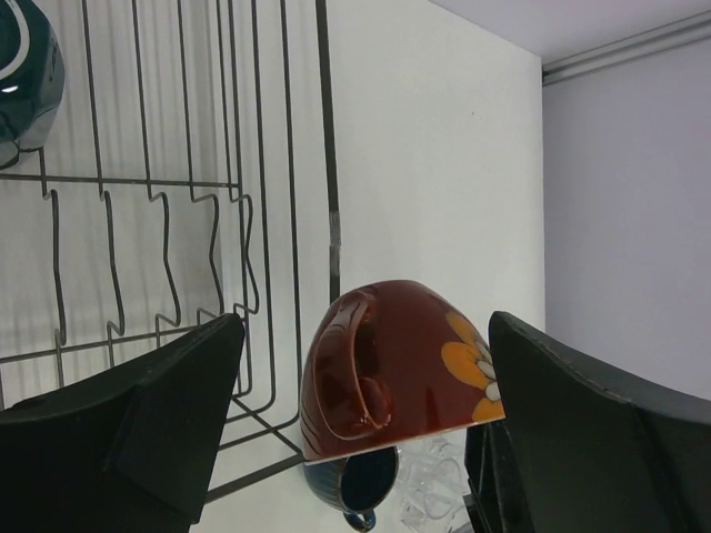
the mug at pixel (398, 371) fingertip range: 0.05 m
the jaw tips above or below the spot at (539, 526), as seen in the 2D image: Above
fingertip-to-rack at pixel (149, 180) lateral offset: Left by 0.16 m
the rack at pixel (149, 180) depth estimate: 0.32 m
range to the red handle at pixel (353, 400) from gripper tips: 0.04 m
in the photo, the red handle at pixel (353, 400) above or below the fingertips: Below
